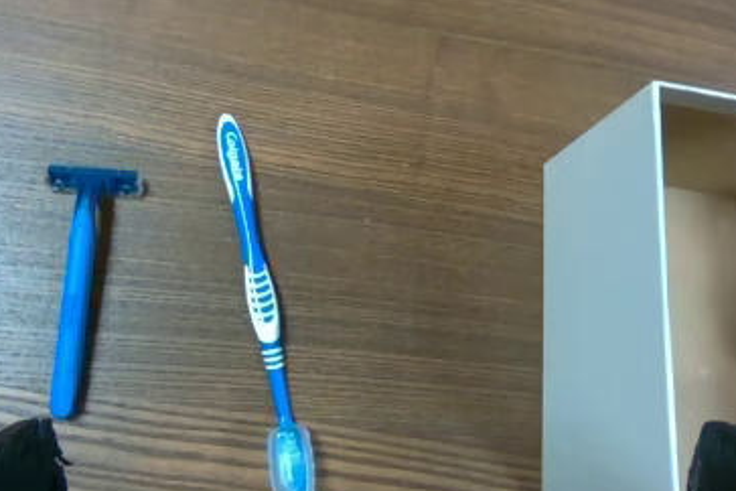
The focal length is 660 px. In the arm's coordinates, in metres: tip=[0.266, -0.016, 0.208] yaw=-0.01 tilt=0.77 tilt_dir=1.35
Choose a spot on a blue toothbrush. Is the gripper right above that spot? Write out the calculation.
Blue toothbrush: at (288, 435)
Where the gripper would land: (278, 428)
Offset right in the image: about 0.004 m
Offset up in the image: about -0.003 m
Image right, in the arm's axes = (cos(yaw), sin(yaw)) = (cos(-0.01), sin(-0.01)) = (1.000, -0.010)
Image up, in the arm's axes = (-sin(yaw), cos(yaw)) = (0.010, 1.000)
Move = offset right * image right + offset up * image up = 0.004 * (1.000, -0.010) + (-0.003) * (0.010, 1.000) = (0.004, -0.003) m
New position = tip + move = (0.266, -0.016) + (0.004, -0.003) = (0.270, -0.019) m
Length of the move = sqrt(0.004^2 + (-0.003)^2) = 0.005 m
Lined up (within 0.02 m)? 0.005 < 0.02, so yes
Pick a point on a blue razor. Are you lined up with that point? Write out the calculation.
Blue razor: at (96, 181)
Where the gripper would land: (278, 428)
Offset right in the image: about -0.089 m
Offset up in the image: about 0.107 m
Image right, in the arm's axes = (cos(yaw), sin(yaw)) = (cos(-0.01), sin(-0.01)) = (1.000, -0.010)
Image up, in the arm's axes = (-sin(yaw), cos(yaw)) = (0.010, 1.000)
Move = offset right * image right + offset up * image up = -0.089 * (1.000, -0.010) + 0.107 * (0.010, 1.000) = (-0.088, 0.108) m
New position = tip + move = (0.266, -0.016) + (-0.088, 0.108) = (0.178, 0.092) m
Length of the move = sqrt((-0.088)^2 + 0.108^2) = 0.139 m
Lined up (within 0.02 m)? 0.139 >= 0.02, so no
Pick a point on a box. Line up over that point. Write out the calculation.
Box: at (694, 333)
Where the gripper would land: (278, 428)
Offset right in the image: about 0.226 m
Offset up in the image: about 0.050 m
Image right, in the arm's axes = (cos(yaw), sin(yaw)) = (cos(-0.01), sin(-0.01)) = (1.000, -0.010)
Image up, in the arm's axes = (-sin(yaw), cos(yaw)) = (0.010, 1.000)
Move = offset right * image right + offset up * image up = 0.226 * (1.000, -0.010) + 0.050 * (0.010, 1.000) = (0.227, 0.048) m
New position = tip + move = (0.266, -0.016) + (0.227, 0.048) = (0.493, 0.032) m
Length of the move = sqrt(0.227^2 + 0.048^2) = 0.232 m
Lined up before moving (within 0.02 m)? 0.232 >= 0.02, so no
